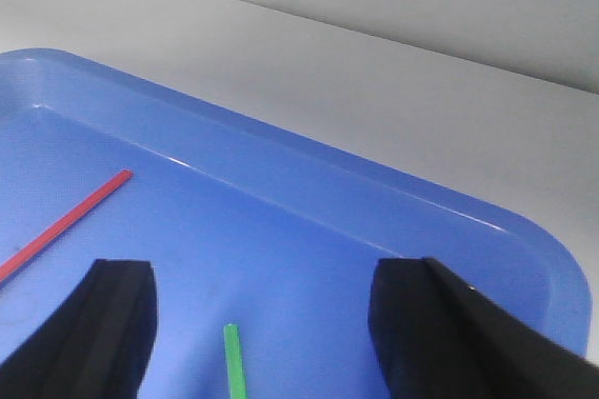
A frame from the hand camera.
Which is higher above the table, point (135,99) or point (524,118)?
It's point (135,99).
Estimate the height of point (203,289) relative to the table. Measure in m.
Its height is 0.000 metres.
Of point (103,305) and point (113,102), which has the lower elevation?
It's point (113,102).
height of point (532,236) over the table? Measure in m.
Its height is 0.031 metres.
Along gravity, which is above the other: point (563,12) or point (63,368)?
Point (63,368) is higher.
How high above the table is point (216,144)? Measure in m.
It's 0.021 metres up.
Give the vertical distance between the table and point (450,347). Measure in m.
Its height is 0.110 metres.
